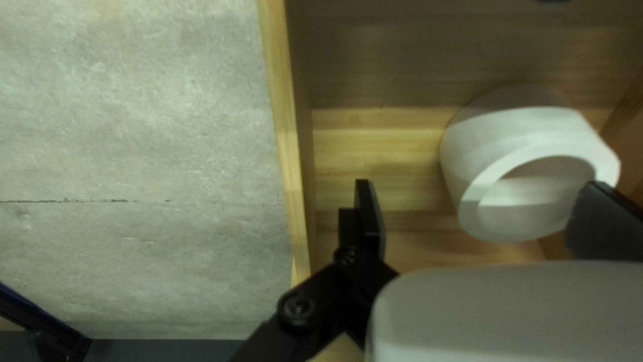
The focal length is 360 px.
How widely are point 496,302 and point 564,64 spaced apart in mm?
128

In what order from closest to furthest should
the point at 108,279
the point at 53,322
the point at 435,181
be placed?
the point at 435,181, the point at 108,279, the point at 53,322

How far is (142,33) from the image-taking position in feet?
0.501

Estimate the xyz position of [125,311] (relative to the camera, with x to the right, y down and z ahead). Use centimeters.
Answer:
(-22.2, 14.8, 40.6)

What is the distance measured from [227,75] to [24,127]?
0.122 metres

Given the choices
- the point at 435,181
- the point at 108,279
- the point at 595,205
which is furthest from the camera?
the point at 108,279

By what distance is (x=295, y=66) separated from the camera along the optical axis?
9.7 centimetres

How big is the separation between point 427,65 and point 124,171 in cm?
18.5

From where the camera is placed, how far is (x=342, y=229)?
0.127 metres

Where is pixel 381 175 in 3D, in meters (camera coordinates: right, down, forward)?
(0.034, -0.003, 0.204)

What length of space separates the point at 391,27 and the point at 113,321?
0.461m

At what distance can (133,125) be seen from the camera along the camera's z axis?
0.630 feet

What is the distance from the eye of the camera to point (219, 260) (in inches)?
12.10

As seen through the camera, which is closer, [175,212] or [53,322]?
[175,212]

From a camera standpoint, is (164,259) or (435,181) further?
(164,259)

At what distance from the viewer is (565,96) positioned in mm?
160

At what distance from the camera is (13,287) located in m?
0.355

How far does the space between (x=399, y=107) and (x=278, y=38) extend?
101 millimetres

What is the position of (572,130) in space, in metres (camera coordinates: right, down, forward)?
(0.096, -0.019, 0.137)

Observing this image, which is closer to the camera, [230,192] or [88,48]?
[88,48]

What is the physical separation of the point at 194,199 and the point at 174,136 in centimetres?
5.7

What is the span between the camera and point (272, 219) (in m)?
0.257

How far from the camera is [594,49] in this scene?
147 mm
